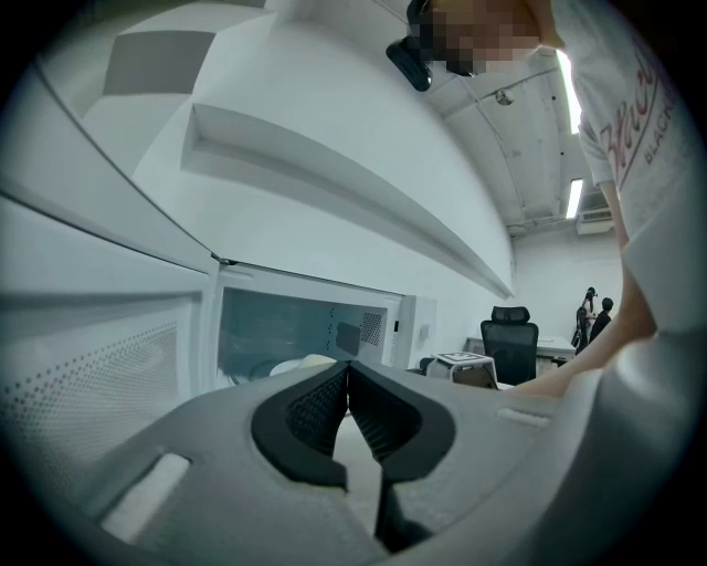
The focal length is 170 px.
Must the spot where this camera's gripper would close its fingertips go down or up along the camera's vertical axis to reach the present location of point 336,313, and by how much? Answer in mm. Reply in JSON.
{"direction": "down", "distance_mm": 47}

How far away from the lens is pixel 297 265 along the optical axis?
1.902 feet

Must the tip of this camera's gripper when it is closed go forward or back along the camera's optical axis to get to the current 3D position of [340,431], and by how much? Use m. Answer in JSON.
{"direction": "forward", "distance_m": 0.124}

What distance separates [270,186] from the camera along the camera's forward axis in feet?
1.73

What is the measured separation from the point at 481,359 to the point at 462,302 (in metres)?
1.45

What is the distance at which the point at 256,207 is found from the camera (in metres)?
0.50

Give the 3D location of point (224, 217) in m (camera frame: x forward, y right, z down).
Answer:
(0.446, -0.407, -0.205)

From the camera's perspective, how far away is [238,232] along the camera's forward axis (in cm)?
47.0

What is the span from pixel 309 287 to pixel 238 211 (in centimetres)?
45.7

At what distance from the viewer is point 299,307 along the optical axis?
1.644ft

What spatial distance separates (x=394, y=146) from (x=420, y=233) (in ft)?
1.76

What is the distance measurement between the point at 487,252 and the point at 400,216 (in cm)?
131.0

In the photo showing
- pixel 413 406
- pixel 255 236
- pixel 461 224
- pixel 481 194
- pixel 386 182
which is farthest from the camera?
pixel 481 194

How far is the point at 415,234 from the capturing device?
972 mm

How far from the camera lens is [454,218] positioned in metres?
0.98

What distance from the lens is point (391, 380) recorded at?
79mm

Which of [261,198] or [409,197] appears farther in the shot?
[409,197]

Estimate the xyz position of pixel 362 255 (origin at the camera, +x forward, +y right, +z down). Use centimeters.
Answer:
(74.2, 5.4, -11.1)

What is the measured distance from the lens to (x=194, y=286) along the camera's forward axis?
10.7 centimetres

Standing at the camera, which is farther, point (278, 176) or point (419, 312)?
point (278, 176)

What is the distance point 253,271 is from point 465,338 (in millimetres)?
1827

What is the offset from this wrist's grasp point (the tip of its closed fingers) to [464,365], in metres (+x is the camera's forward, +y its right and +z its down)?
(0.060, 0.132, 0.052)

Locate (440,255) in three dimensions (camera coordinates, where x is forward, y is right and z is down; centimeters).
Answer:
(113.0, 65.4, -18.0)

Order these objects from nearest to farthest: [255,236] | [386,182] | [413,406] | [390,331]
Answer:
[413,406]
[390,331]
[255,236]
[386,182]

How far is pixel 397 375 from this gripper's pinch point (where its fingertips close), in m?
0.03

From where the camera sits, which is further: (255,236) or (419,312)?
(255,236)

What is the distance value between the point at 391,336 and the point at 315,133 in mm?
664
